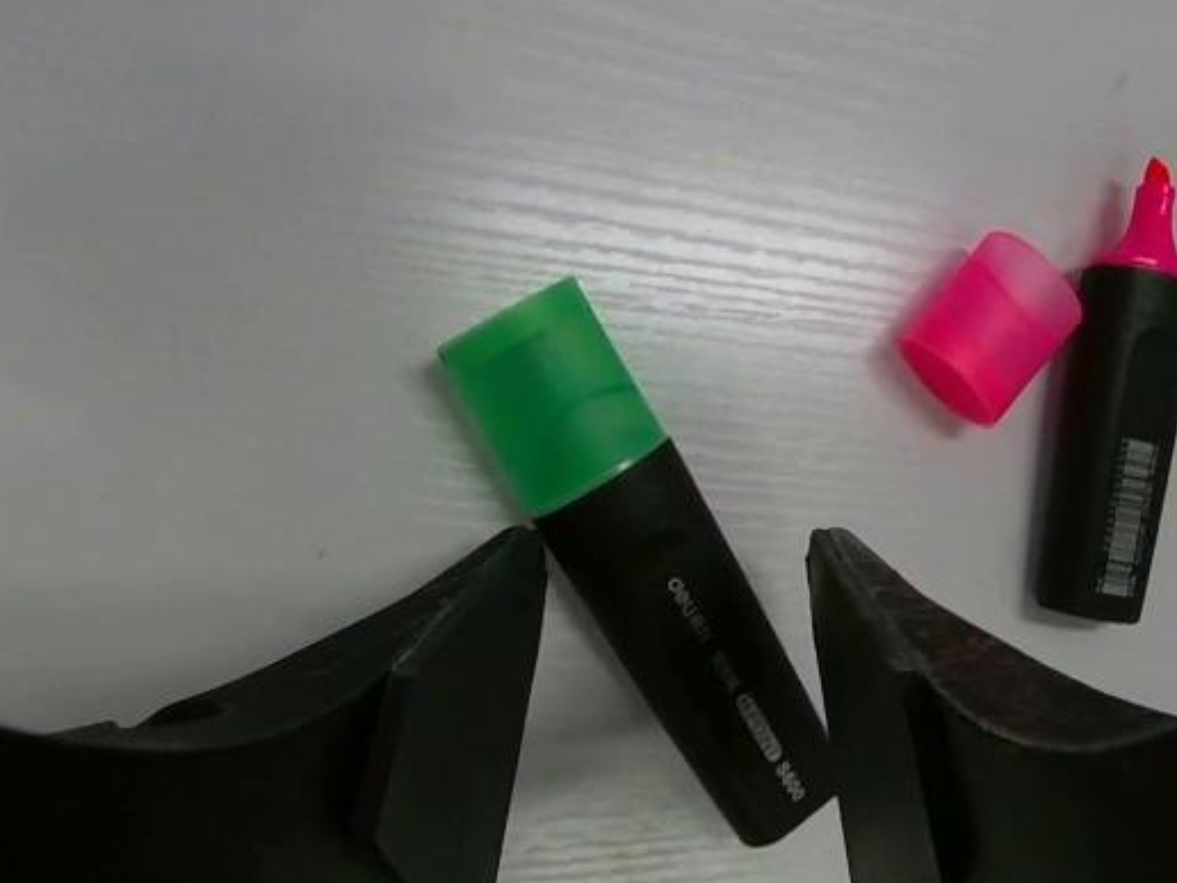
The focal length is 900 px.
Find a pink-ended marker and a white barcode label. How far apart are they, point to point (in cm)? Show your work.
Pink-ended marker: pixel (1125, 377), depth: about 18.1 cm
White barcode label: pixel (1137, 462), depth: about 18.2 cm
Difference across the image: about 1.7 cm
Depth difference = 18.2 - 18.1 = 0.1 cm
Straight-line distance = sqrt(difference across the image^2 + depth difference^2) = sqrt(1.7^2 + 0.1^2) = 1.7 cm
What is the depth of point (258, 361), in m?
0.143
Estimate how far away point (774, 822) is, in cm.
15.9
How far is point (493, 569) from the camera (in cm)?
12.1
